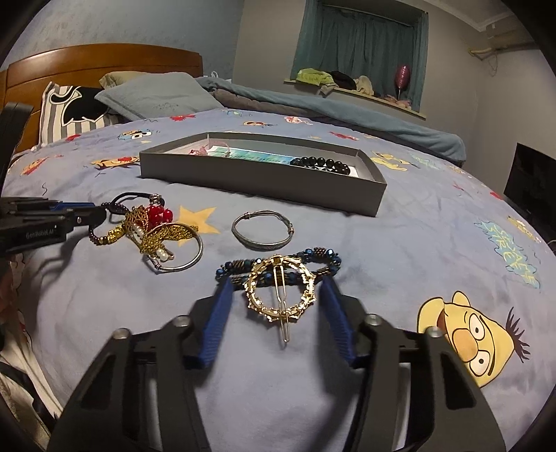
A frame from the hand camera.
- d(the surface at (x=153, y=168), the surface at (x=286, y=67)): 239.2 centimetres
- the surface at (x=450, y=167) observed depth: 69.0 centimetres
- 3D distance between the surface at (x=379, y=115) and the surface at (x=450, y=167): 54.3 centimetres
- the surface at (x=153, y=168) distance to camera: 22.6 centimetres
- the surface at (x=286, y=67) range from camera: 188.1 centimetres
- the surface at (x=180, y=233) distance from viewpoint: 15.9 centimetres
